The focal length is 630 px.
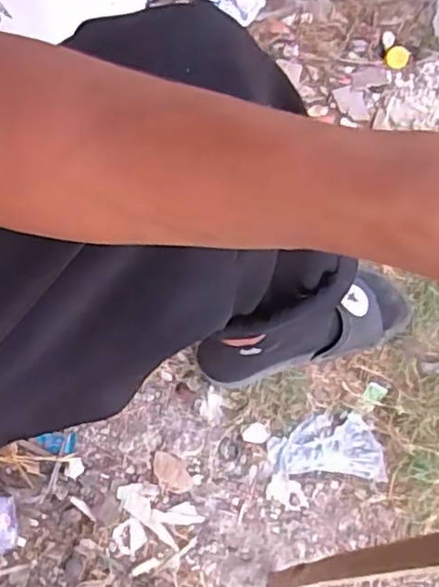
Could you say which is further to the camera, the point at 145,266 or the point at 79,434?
the point at 79,434

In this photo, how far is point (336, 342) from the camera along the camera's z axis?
0.720m

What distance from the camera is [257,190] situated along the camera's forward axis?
0.194 meters

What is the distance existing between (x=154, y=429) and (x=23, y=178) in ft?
1.695

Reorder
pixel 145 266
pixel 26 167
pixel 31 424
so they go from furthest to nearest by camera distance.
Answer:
pixel 31 424, pixel 145 266, pixel 26 167

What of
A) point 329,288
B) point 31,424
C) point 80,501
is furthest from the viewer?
point 80,501

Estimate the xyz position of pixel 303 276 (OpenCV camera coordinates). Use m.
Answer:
(0.058, -0.012, 0.493)

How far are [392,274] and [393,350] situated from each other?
0.100 meters

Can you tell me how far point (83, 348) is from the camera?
0.304 metres

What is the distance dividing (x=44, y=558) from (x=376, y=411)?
39.1 centimetres

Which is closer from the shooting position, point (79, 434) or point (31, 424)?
point (31, 424)

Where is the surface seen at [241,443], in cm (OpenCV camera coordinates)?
(1.8, 16.4, 69.7)

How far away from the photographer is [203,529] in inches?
26.07

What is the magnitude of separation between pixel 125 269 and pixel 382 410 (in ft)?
1.698

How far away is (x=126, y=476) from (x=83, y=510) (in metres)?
0.057

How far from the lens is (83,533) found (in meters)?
0.647

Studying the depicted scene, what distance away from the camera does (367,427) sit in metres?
0.723

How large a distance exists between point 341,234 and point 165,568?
1.809 feet

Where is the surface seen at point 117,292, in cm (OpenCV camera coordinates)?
(-4.9, 0.0, 28.9)

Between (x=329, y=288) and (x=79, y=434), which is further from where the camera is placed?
(x=79, y=434)

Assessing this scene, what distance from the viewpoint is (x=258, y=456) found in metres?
0.696

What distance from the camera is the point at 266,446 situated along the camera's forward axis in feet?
2.298

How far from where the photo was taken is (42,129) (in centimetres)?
21.2
